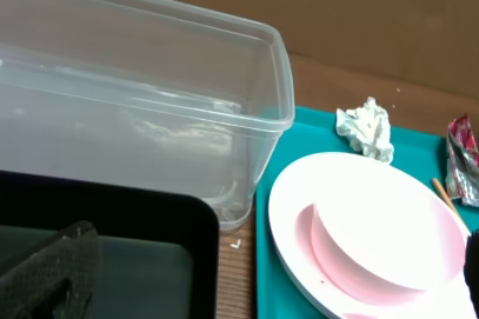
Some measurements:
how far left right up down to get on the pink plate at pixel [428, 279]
right 10.0 cm and down 15.0 cm
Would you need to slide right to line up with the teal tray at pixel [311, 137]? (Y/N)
Y
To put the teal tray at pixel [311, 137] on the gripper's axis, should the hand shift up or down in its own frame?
down
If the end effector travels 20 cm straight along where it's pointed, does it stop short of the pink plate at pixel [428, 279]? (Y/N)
N
